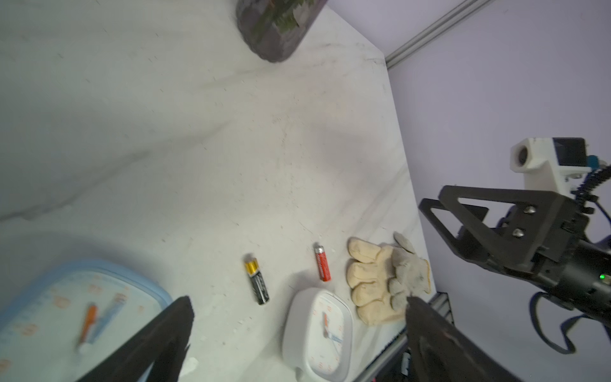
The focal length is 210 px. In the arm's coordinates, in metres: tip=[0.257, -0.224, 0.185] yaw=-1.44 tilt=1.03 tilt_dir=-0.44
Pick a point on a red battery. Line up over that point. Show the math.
Red battery: pixel (319, 250)
Where the gripper would land: (189, 287)
Gap right in the image ≈ 0.174 m
Gap up in the image ≈ 0.042 m
Image right, in the arm's axes = (cos(yaw), sin(yaw)) = (cos(-1.44), sin(-1.44)) = (0.130, -0.991)
Image up, in the arm's axes = (-sin(yaw), cos(yaw)) = (0.991, 0.130)
Move = gap right × image right + gap up × image up = 0.174 × (0.130, -0.991) + 0.042 × (0.991, 0.130) = (0.064, -0.167) m
Target = tip + move = (0.257, -0.224) + (0.064, -0.167) = (0.321, -0.391) m
Length of the move = √(0.064² + (-0.167)²) = 0.179 m
Lined up already (within 0.02 m)? 0.179 ≥ 0.02, so no
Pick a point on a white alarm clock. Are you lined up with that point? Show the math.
White alarm clock: pixel (317, 341)
Where the gripper would land: (189, 287)
Gap right in the image ≈ 0.140 m
Gap up in the image ≈ -0.060 m
Image right, in the arm's axes = (cos(yaw), sin(yaw)) = (cos(-1.44), sin(-1.44)) = (0.130, -0.991)
Image up, in the arm's axes = (-sin(yaw), cos(yaw)) = (0.991, 0.130)
Move = gap right × image right + gap up × image up = 0.140 × (0.130, -0.991) + (-0.060) × (0.991, 0.130) = (-0.041, -0.147) m
Target = tip + move = (0.257, -0.224) + (-0.041, -0.147) = (0.216, -0.371) m
Length of the move = √((-0.041)² + (-0.147)²) = 0.153 m
Lined up (within 0.02 m)? 0.153 ≥ 0.02, so no
